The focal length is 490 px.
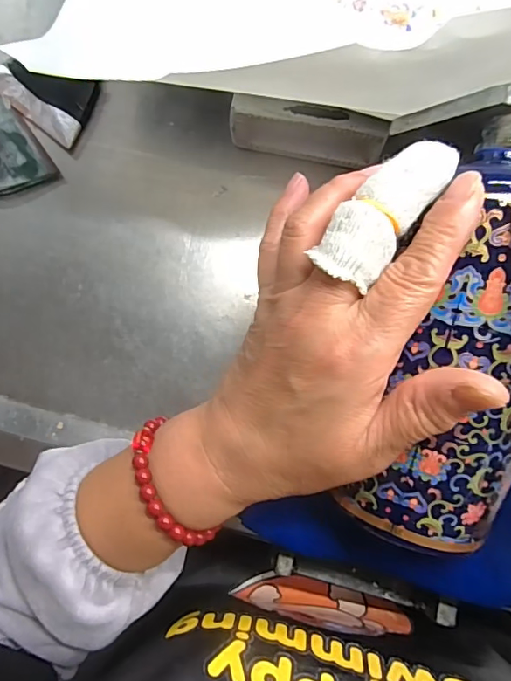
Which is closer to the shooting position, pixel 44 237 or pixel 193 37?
pixel 193 37

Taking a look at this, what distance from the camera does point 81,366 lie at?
1.104ft

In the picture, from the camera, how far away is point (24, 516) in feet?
0.776

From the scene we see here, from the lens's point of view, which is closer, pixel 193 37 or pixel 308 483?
pixel 308 483

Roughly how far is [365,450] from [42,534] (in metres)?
0.159

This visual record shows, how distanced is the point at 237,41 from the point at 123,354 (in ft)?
0.692

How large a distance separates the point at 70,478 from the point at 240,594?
16.3 centimetres

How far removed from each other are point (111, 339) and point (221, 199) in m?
0.126

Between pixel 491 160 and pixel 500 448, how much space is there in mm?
126

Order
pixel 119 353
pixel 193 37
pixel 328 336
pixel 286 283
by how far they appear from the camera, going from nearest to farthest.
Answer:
pixel 328 336 < pixel 286 283 < pixel 193 37 < pixel 119 353

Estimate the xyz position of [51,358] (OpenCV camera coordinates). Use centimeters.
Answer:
(-14.5, 1.3, 33.8)

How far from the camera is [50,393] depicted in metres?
0.336

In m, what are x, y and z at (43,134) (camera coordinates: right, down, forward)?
(-0.159, -0.153, 0.356)

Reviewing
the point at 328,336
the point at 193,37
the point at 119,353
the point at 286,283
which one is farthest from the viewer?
the point at 119,353

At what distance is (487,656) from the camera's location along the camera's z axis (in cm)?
28.0

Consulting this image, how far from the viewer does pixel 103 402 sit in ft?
1.097

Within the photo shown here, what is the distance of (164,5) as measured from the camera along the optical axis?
296 millimetres

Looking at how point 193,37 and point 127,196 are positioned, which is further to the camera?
point 127,196

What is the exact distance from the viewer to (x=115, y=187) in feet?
1.154

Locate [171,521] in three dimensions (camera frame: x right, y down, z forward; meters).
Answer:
(-0.039, 0.084, 0.226)

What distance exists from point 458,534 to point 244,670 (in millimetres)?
111

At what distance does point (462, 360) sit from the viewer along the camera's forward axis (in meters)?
0.204

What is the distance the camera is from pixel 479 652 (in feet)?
0.928
